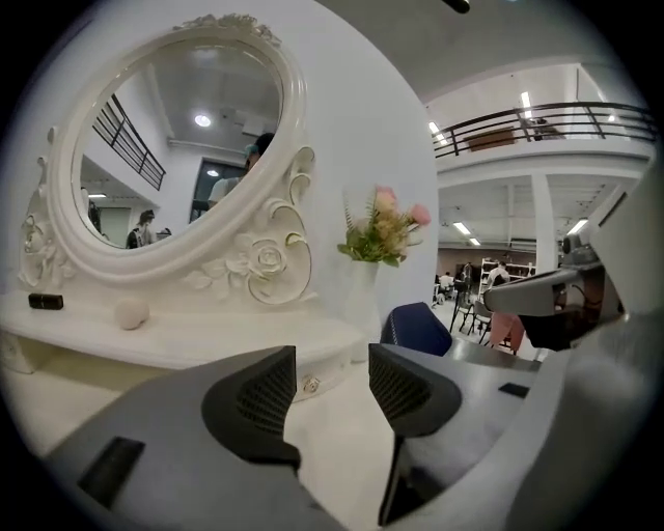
Please tell me the depth of the knob at pixel (x=308, y=386) as seen from the camera. (Unit: inches) Write numbers in words. Answer: seven inches
Let me check the distance from the knob at pixel (x=308, y=386) to point (x=341, y=330). (Unit: inches) Write numbers in words. Answer: four inches
Work out whether point (x=305, y=169) or point (x=264, y=167) is the more distant one. Answer: point (x=305, y=169)
What depth would a depth sensor at the camera report for point (x=274, y=239)? (Unit: inches) Write numbers in words. Answer: ten inches
For this image, determine the depth of point (x=360, y=184). (Unit: inches) Write numbers in words. Answer: fifteen inches
Hey, which is nearer the camera, point (x=346, y=126) or point (x=341, y=330)? Answer: point (x=341, y=330)
Estimate the real-world distance between point (x=346, y=126) and point (x=274, y=239). (Unit: inches) Write numbers in words. Answer: fifteen inches
is point (x=406, y=215) further away than 4.5 inches from cam
(Y/N) Answer: Y
